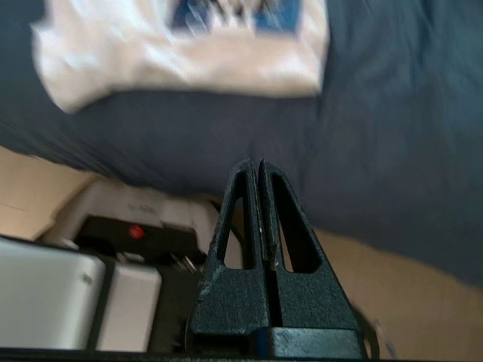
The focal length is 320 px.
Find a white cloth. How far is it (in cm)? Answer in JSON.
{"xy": [115, 44], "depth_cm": 35.2}
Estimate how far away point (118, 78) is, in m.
0.357
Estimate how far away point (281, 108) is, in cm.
35.1
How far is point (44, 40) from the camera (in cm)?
39.4
